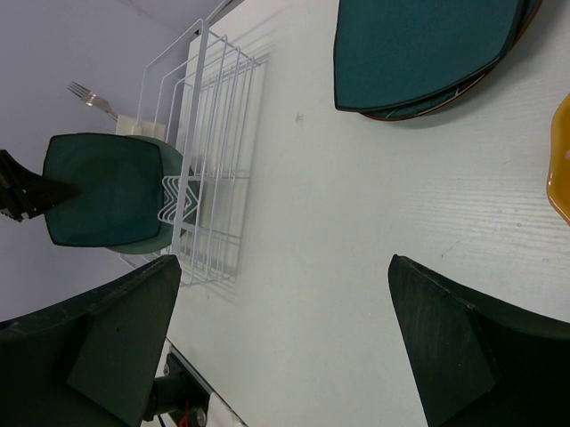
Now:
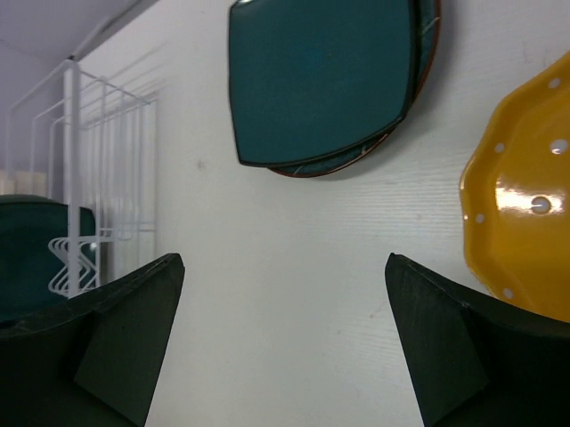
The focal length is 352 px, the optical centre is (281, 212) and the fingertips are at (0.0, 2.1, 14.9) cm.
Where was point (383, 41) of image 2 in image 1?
out of view
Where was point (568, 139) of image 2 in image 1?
out of view
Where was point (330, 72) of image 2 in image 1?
[434, 20]
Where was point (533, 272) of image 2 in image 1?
out of view
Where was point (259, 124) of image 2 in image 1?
[358, 72]
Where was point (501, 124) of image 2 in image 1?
out of view
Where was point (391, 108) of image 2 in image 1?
[491, 49]
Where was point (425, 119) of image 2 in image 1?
[525, 66]
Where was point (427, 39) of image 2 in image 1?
out of view
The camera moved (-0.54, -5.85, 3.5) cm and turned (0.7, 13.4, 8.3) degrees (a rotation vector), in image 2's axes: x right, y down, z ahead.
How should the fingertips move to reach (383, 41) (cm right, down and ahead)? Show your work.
Same point in image 1: out of view, so can't triangulate
Estimated depth ≈ 25.1 cm
Right of the camera = (x - centre x) * depth / focal length = (383 - 281) * 25.1 / 352 = 7.3 cm
Down from the camera = (y - centre y) * depth / focal length = (41 - 212) * 25.1 / 352 = -12.2 cm
Offset = (right, down, depth) - fingertips = (7.3, -12.2, 25.1) - (0.0, 2.1, 14.9) = (7.3, -14.3, 10.2) cm
Between the fingers? no
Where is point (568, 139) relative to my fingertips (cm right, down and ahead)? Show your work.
Same point in image 1: out of view, so can't triangulate
Estimated depth ≈ 19.9 cm
Right of the camera ≈ 16.5 cm
Down from the camera ≈ -4.2 cm
Offset = (right, down, depth) - fingertips = (16.5, -4.2, 19.9) - (0.0, 2.1, 14.9) = (16.5, -6.3, 5.0) cm
Between the fingers? no
